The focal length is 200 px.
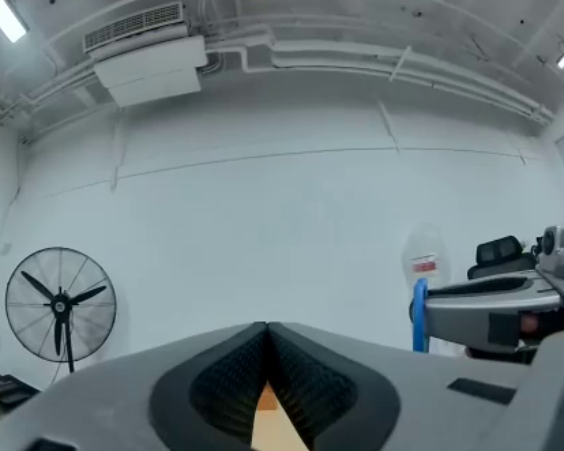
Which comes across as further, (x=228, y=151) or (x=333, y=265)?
(x=228, y=151)

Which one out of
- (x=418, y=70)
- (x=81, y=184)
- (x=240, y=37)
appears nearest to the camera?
(x=240, y=37)

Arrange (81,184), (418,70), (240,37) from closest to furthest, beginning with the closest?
(240,37) < (81,184) < (418,70)

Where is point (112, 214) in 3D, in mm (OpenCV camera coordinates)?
(-1378, -88, 1358)

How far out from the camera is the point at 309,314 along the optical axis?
1290 mm

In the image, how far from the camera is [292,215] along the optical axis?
147.8 cm

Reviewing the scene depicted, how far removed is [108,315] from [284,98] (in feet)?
7.71

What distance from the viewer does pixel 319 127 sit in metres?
1.75

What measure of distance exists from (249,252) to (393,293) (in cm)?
106.2

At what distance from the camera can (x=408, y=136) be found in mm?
1807

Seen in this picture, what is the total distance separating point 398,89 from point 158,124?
2.71 m

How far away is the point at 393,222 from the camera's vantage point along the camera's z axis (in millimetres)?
1529

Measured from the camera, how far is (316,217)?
1491 mm

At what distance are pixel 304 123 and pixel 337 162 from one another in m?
0.49

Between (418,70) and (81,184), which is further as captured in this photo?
(418,70)

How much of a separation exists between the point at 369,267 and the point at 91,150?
9.017 ft

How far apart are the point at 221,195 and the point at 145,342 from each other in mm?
1202

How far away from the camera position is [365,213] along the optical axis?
5.029 ft

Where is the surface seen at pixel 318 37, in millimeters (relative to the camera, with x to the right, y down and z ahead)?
(355, -1639, 1425)

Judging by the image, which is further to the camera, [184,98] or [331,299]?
[184,98]

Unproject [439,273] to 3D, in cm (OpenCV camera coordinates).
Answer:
(106.0, 31.8, 120.8)

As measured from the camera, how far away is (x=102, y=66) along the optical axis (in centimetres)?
100.8

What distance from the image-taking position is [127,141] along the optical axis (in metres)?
1.58
